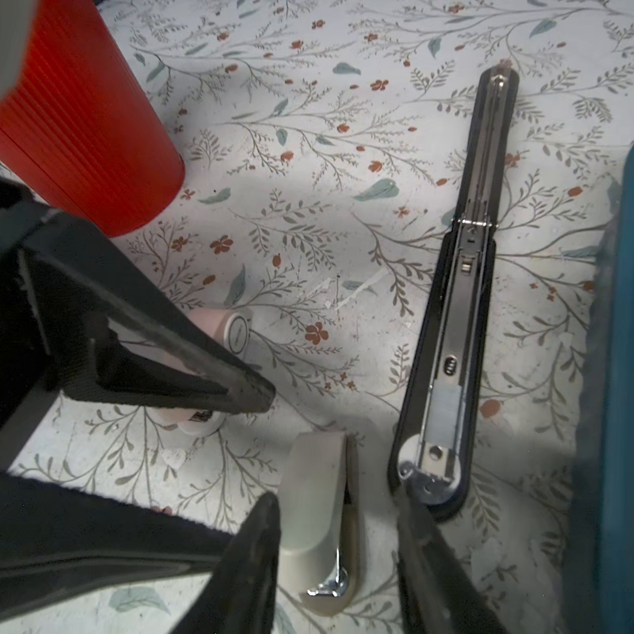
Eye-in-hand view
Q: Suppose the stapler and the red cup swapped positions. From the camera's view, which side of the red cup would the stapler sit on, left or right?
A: left
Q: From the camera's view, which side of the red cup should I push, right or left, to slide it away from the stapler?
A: right
